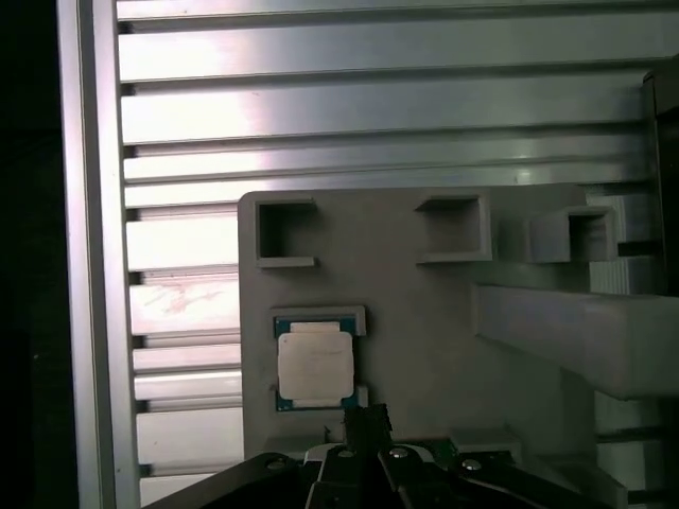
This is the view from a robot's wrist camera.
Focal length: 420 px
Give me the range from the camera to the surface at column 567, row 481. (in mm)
About 240 millimetres from the camera.
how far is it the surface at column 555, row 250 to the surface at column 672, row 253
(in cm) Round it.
Best guess: 9 centimetres.
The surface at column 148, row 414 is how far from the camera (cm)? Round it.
26 centimetres from the camera.
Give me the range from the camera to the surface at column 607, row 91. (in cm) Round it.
Maybe 27 centimetres.
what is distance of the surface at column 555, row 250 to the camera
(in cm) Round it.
23 centimetres from the camera.
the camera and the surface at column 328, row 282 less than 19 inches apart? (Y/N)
Y.
